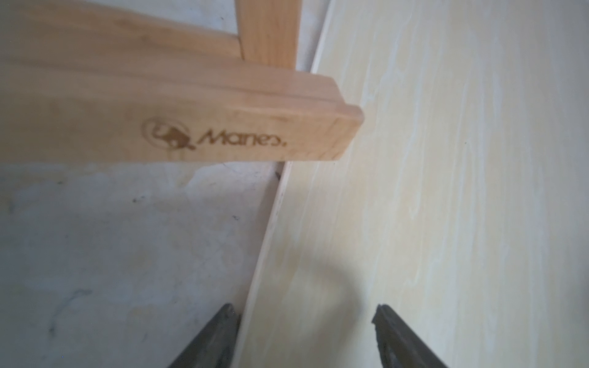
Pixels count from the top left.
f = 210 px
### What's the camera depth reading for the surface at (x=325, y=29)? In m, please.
0.129 meters.

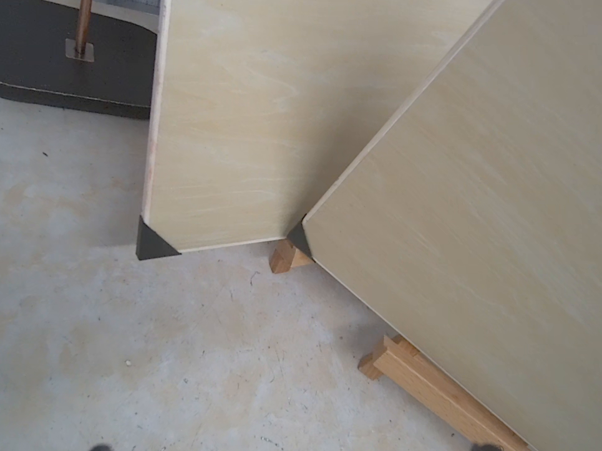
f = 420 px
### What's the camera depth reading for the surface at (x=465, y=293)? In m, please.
0.277 meters.

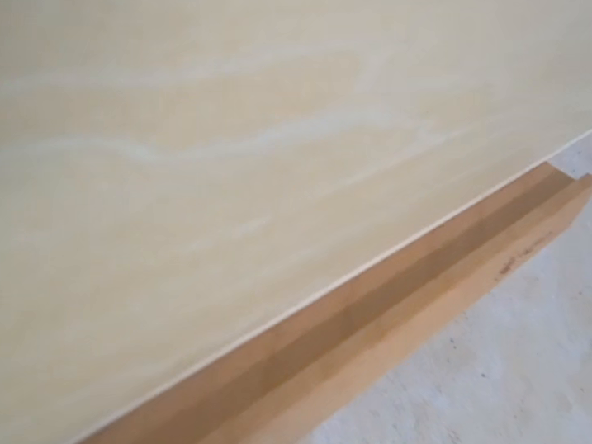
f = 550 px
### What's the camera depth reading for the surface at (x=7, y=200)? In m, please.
0.054 meters.

